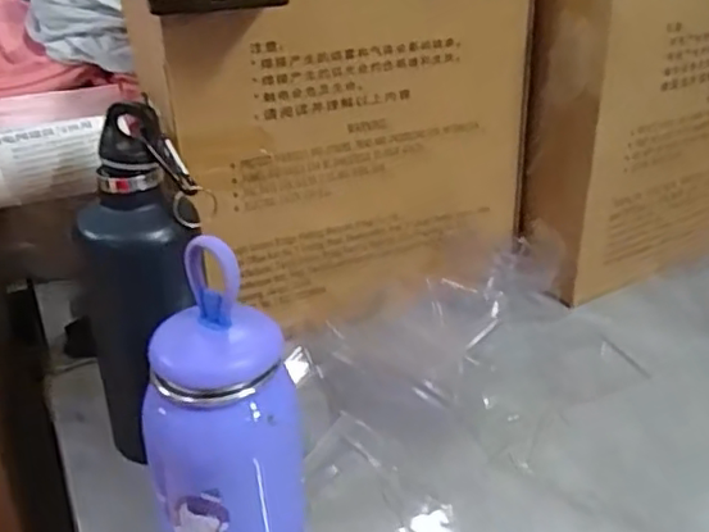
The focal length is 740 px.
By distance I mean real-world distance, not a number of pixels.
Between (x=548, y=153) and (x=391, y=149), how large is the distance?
0.466 feet

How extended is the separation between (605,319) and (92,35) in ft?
1.57

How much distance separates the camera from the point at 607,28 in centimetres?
51.6

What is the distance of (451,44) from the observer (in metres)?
0.55

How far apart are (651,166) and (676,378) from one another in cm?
18.0

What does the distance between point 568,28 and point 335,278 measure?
0.27m

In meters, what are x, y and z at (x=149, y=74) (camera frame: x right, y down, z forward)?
(-0.162, -0.152, 0.590)

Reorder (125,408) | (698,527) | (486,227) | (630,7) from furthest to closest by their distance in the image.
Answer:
(125,408)
(486,227)
(630,7)
(698,527)

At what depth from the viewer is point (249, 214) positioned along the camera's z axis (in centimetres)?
54.7

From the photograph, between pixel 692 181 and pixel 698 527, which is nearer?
pixel 698 527

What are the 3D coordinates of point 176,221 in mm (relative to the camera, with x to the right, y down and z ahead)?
(-100, -26, 424)

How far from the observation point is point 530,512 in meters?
0.46

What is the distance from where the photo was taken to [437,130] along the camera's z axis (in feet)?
1.90

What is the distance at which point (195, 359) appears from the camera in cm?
34.4

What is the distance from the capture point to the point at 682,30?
55.9 centimetres

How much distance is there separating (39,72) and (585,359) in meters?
0.50

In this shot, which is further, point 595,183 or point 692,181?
point 692,181

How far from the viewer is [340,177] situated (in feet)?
1.84

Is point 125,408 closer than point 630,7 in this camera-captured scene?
No

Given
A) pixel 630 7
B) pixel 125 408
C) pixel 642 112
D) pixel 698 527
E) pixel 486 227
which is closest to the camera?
pixel 698 527

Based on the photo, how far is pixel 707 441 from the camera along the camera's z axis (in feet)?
1.64

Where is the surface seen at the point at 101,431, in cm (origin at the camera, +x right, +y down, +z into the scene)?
(-17.2, 11.2, 52.7)

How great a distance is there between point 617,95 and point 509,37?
9.3cm
